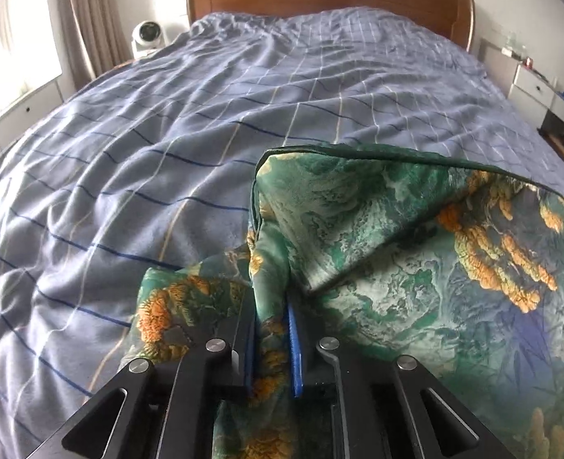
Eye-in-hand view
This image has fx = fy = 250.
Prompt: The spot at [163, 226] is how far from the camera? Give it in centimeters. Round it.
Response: Looks like 15 cm.

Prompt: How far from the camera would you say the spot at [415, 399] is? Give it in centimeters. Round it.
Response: Somewhere near 5 cm.

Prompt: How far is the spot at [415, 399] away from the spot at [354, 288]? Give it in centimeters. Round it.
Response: approx 7 cm

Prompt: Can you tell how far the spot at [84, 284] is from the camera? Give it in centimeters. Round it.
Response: Looks like 13 cm.

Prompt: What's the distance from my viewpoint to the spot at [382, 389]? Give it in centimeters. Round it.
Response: Around 6 cm.

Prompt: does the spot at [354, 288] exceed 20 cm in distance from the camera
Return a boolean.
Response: false

